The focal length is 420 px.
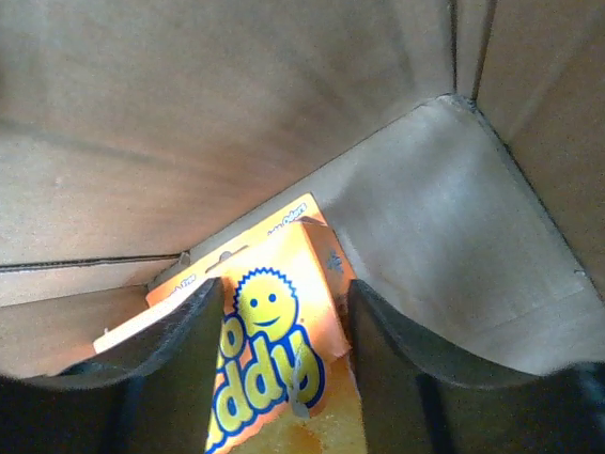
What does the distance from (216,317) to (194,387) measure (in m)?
0.034

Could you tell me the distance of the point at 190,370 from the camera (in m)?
0.098

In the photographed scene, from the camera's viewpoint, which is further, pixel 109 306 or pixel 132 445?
pixel 109 306

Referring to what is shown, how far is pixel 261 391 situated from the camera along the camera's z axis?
0.138m

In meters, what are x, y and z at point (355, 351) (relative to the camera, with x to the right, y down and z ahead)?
(0.016, 0.039, 0.129)

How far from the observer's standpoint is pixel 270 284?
0.458 ft

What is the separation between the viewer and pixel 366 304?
0.393 feet

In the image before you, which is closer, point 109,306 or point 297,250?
point 297,250

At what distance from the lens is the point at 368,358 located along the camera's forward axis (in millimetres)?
111

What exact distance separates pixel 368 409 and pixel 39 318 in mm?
188

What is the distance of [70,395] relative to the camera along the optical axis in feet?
0.147

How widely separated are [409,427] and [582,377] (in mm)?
45

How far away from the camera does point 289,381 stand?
13.5cm

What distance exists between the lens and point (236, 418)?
0.141 m

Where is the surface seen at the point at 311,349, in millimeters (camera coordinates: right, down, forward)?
(3, 39, 133)

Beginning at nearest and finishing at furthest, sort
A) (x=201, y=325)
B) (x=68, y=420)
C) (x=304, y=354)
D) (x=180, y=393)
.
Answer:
(x=68, y=420)
(x=180, y=393)
(x=201, y=325)
(x=304, y=354)

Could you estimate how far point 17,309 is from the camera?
21.3 cm

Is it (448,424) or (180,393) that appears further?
(180,393)

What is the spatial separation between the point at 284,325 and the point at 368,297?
3.0cm

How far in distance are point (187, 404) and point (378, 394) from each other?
4.5 centimetres

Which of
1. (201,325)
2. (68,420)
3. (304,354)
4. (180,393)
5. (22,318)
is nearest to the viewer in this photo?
(68,420)

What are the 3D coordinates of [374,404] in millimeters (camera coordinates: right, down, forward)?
(18, 45, 104)

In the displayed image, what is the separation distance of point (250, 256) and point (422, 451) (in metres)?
0.091
